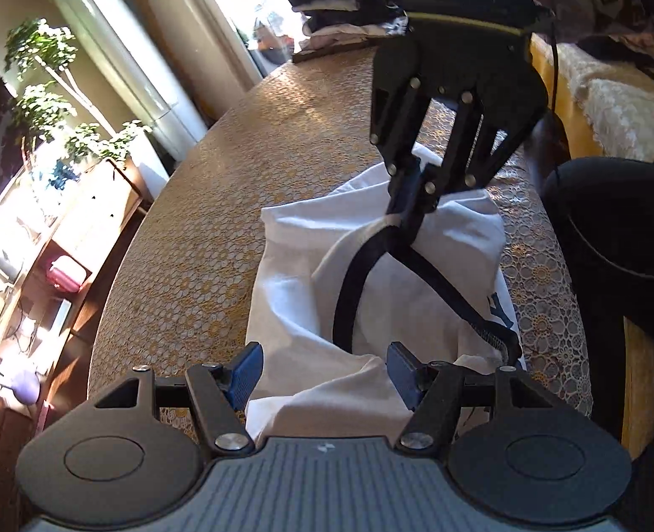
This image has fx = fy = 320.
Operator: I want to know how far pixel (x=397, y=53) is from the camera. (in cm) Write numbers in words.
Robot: Twenty centimetres
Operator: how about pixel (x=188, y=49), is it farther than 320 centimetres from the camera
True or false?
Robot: False
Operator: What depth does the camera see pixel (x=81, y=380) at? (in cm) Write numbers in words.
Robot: One hundred thirteen centimetres
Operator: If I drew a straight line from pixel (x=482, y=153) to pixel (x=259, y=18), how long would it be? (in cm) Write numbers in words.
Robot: Two hundred forty-one centimetres
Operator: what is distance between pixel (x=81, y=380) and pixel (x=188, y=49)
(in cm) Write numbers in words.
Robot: One hundred ninety-eight centimetres
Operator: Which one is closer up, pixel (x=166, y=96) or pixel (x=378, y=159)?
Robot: Pixel (x=378, y=159)
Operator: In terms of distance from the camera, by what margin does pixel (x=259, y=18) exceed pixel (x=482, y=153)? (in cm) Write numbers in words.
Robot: One hundred fifty-seven centimetres
